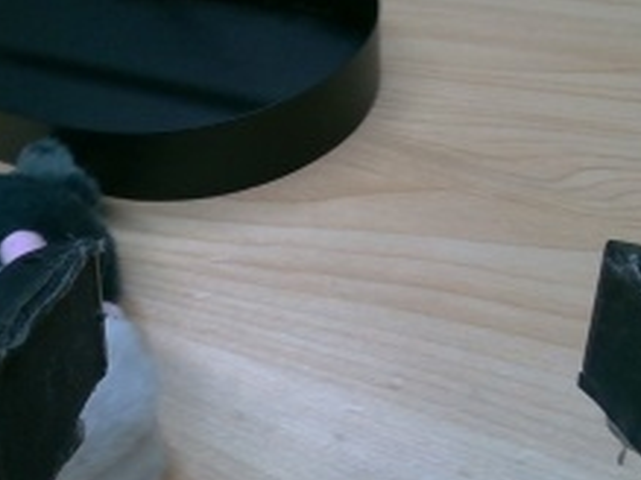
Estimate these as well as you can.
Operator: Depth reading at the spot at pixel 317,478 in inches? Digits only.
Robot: 5.8
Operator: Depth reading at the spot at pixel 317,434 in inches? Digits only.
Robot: 6.1
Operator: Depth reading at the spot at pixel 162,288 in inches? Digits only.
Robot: 7.6
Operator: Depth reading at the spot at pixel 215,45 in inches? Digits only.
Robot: 11.6
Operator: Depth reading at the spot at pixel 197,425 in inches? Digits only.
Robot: 6.3
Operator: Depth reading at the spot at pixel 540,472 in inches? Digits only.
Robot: 5.7
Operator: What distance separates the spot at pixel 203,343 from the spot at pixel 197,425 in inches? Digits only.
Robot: 1.0
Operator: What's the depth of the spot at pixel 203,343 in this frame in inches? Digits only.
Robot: 7.0
